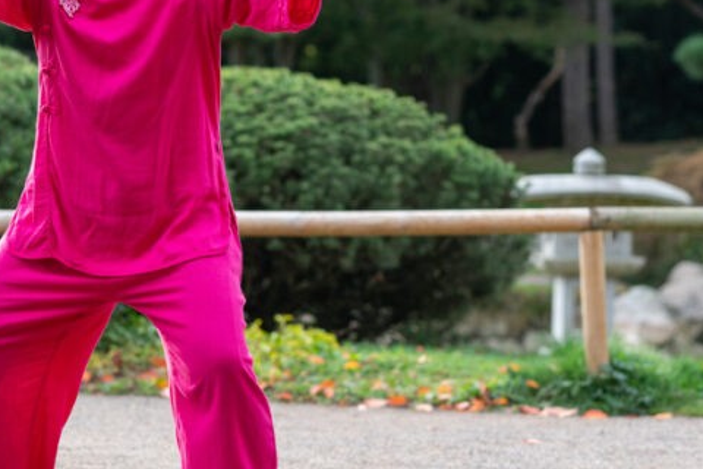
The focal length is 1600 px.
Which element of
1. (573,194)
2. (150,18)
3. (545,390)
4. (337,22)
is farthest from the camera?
(337,22)

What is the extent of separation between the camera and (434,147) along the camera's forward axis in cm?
877

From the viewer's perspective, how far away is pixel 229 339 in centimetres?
325

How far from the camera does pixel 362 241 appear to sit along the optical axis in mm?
8402

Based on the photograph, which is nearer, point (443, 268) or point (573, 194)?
point (443, 268)

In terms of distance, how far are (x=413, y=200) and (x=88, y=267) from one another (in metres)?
5.52

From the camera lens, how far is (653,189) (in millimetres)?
11254

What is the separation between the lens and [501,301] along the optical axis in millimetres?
11519

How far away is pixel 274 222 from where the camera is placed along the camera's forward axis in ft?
21.7

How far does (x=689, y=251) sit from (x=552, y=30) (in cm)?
483

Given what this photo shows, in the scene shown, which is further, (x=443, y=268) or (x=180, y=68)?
(x=443, y=268)

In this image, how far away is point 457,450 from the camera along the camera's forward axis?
5.44m

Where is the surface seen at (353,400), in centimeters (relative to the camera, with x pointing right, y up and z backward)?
(1, -69, -672)

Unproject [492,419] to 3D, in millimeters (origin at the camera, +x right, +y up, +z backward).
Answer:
(545, -714, -6201)

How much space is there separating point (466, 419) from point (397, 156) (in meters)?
2.66

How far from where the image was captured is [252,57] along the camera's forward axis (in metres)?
19.3

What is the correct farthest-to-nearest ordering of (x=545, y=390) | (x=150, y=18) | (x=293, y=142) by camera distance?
(x=293, y=142), (x=545, y=390), (x=150, y=18)

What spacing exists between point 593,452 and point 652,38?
822 inches

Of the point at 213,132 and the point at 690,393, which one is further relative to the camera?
the point at 690,393

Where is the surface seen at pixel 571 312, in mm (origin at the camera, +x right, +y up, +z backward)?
(1467, -521, -10690)

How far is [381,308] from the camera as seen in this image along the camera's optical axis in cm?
898

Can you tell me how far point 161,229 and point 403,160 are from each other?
5.32m

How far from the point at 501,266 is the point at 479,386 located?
2.29m
